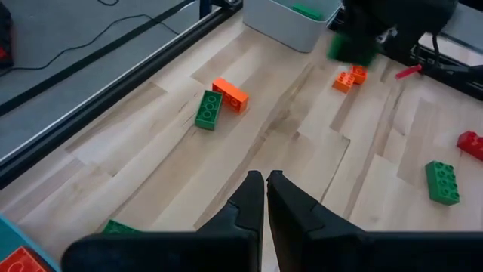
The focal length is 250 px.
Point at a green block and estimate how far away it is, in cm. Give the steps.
Location: (440, 171)
Edge pixels: (439, 161), (445, 204)
Apparent size = √((445 - 439)² + (204 - 161)²) = 43 px
Real size ≈ 6.8 cm
Distance from the camera = focal length × real size / apparent size = 250 × 6.8 / 43 = 39.5 cm
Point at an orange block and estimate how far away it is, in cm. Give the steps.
Location: (235, 97)
Edge pixels: (213, 84), (246, 106)
Apparent size = √((246 - 213)² + (106 - 84)²) = 40 px
Real size ≈ 6.7 cm
Distance from the camera = focal length × real size / apparent size = 250 × 6.7 / 40 = 41.9 cm
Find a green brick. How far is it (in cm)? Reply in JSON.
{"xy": [115, 227], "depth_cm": 28.5}
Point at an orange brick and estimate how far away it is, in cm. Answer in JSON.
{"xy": [359, 75], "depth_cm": 48.4}
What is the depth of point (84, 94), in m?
1.404
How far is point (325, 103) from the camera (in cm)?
46.2
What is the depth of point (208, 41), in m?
0.514
